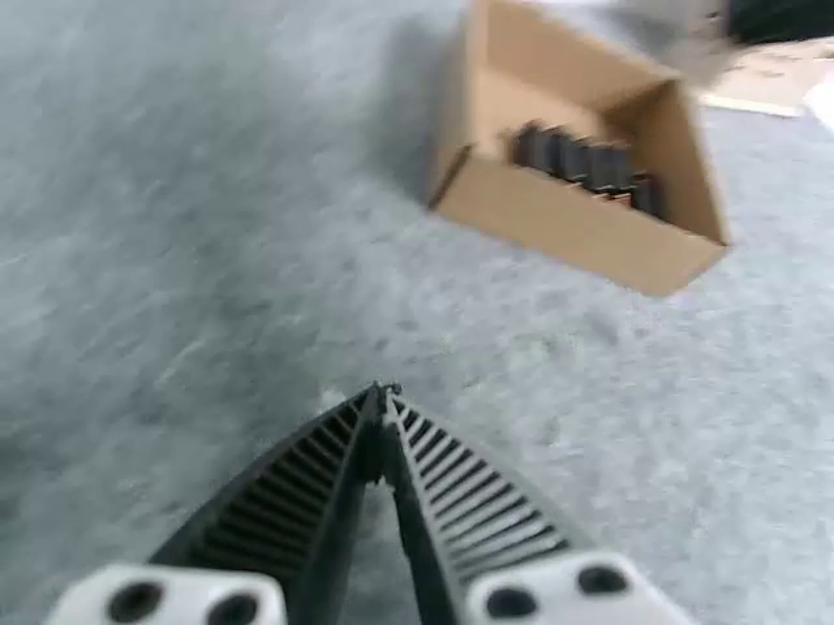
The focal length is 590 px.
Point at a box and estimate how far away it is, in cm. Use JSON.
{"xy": [523, 68], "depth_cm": 39.3}
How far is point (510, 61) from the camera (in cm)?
39.0
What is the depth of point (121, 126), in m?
0.27
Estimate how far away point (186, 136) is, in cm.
27.6
